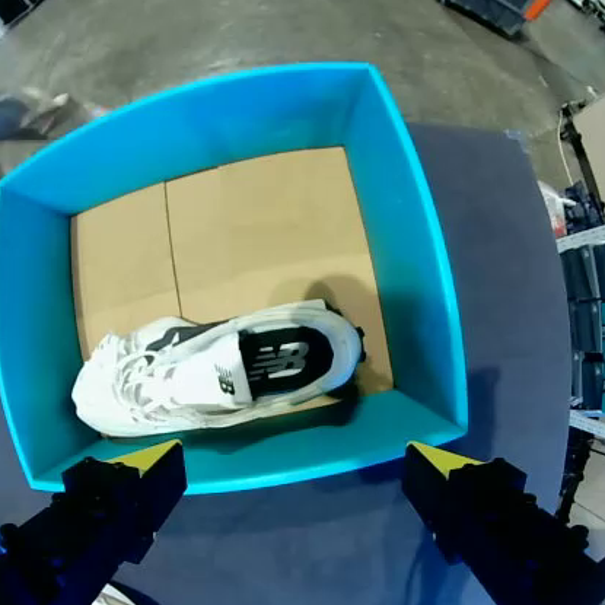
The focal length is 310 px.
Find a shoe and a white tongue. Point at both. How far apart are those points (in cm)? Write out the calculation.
Shoe: at (174, 376), depth ≈ 22.9 cm
White tongue: at (209, 378), depth ≈ 22.2 cm
Offset across the image ≈ 3.2 cm
Depth offset = 22.9 - 22.2 = 0.7 cm
Straight-line distance = sqrt(offset across the image^2 + depth offset^2) = sqrt(3.2^2 + 0.7^2) = 3.3 cm
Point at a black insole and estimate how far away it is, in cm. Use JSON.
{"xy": [283, 359], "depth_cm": 27.2}
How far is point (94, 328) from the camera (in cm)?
30.8
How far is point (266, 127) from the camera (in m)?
0.252
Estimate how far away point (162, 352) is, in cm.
23.4
